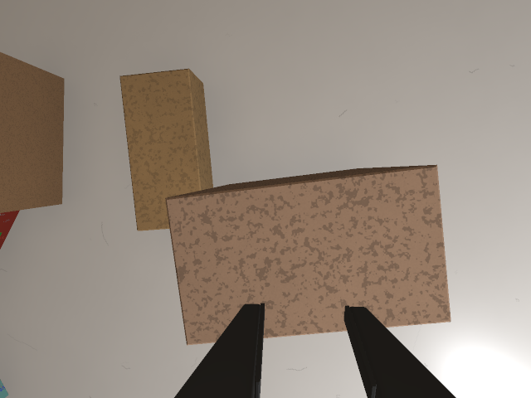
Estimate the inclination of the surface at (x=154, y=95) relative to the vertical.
90 deg
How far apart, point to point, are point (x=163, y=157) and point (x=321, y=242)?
158 millimeters
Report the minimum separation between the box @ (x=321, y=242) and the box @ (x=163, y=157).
14 millimeters
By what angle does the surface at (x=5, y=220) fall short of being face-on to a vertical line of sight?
90 deg
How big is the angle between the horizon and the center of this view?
84 deg
